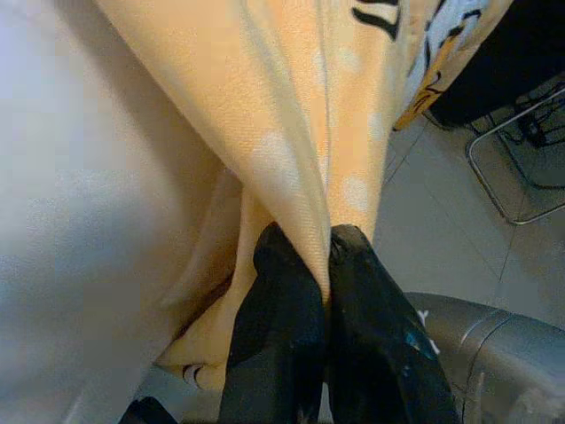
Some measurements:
Distance, the cloth at (301, 176) to the surface at (470, 317) (inches)?
11.6
I'd like the distance from the camera to the cloth at (301, 176). Use inches.
2.7
What's the front-to-back distance from the surface at (156, 230) to the surface at (470, 317), relative to the camera (inches)?
7.8
closer to camera: the surface at (459, 337) or the surface at (278, 318)?
surface at (278, 318)
Of the surface at (72, 60) and the surface at (218, 84), which one is farther from the camera?
surface at (72, 60)
is the surface at (96, 213) closer than 5 inches to the camera
Write 1 for yes and 0 for no.
1
